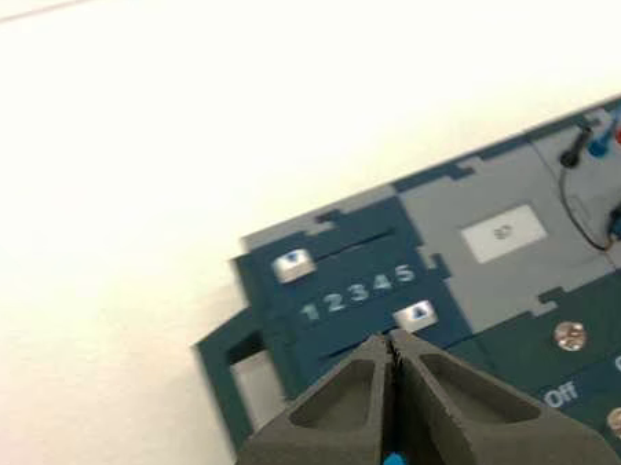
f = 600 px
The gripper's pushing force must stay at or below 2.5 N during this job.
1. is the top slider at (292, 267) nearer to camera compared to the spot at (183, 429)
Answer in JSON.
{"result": true}
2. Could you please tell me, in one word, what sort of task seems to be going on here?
Manipulation
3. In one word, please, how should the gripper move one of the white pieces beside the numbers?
Gently
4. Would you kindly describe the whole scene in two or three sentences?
A dark gripper reaches in from the bottom edge over a dark blue, grey and green panel lying on a pale surface. The panel has a row of numbers from 1 to 5 with a white slider-like piece above and another below, and a small pale label sits on the grey section. Round metallic pieces, the word "Off" and some coloured plugs with a dark wire can be seen towards the right.
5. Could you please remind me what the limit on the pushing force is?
2.5 N at most
